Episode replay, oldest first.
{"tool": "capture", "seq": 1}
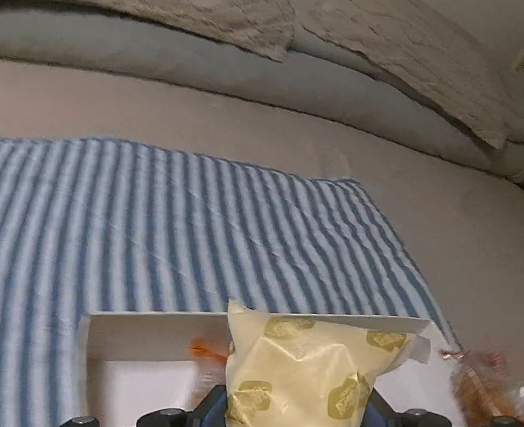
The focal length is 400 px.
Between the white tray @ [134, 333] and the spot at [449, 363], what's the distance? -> ~291 mm.
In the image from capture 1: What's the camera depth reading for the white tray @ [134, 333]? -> ~256 mm.
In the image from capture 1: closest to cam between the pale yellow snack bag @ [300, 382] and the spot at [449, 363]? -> The pale yellow snack bag @ [300, 382].
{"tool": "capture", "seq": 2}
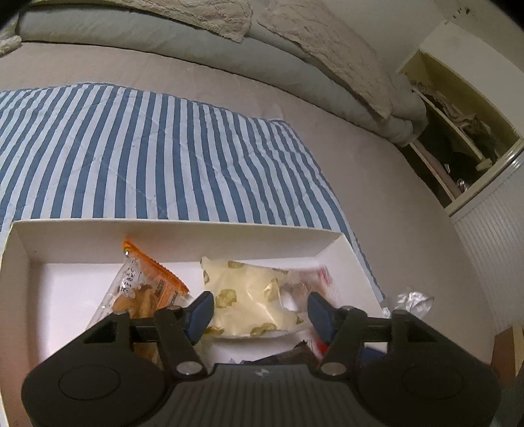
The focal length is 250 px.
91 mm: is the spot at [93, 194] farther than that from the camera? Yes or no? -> Yes.
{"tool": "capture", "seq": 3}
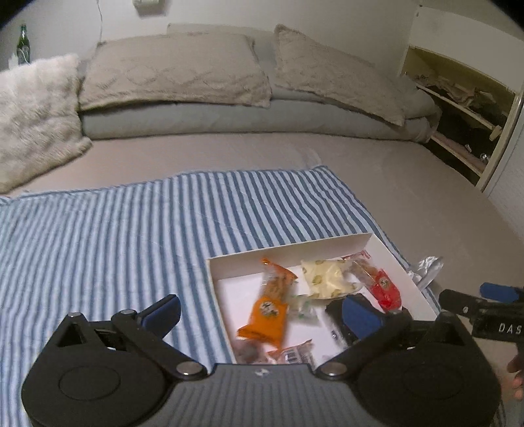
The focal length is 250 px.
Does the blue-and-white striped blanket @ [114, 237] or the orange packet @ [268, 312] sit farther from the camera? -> The blue-and-white striped blanket.
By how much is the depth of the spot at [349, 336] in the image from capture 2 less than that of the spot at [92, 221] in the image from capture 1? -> 296 mm.
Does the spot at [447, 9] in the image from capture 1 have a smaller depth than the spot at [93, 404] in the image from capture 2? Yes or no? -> No.
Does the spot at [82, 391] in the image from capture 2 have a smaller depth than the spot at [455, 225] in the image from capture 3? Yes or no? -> Yes.
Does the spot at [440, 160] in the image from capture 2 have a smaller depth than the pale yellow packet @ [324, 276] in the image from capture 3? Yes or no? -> No.
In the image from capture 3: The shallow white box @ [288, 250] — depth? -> ~394 mm.
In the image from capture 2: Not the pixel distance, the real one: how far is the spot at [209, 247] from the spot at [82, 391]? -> ~171 mm.
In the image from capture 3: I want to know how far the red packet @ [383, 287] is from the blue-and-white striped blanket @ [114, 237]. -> ~495 mm.
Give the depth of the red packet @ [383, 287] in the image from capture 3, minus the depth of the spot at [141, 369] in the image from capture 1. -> 114 mm.
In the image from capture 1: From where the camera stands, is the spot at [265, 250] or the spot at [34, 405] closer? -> The spot at [34, 405].
